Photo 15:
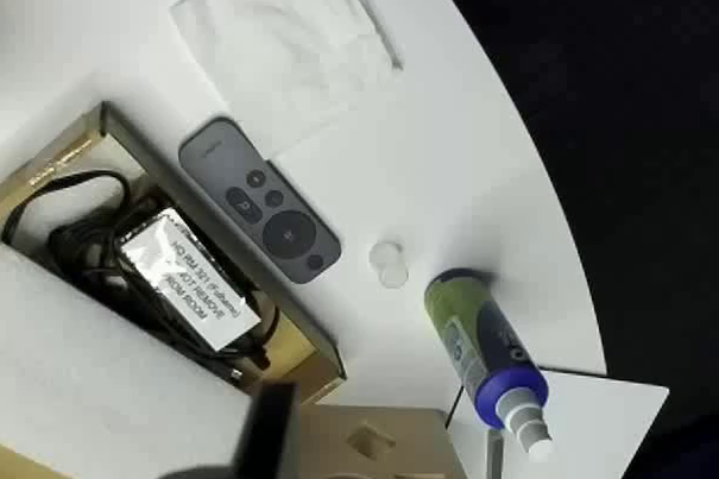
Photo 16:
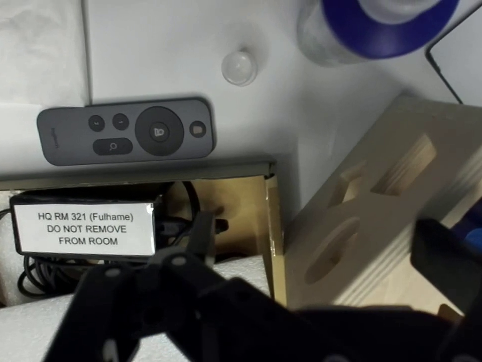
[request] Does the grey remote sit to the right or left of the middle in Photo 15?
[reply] left
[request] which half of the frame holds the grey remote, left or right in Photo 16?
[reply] left
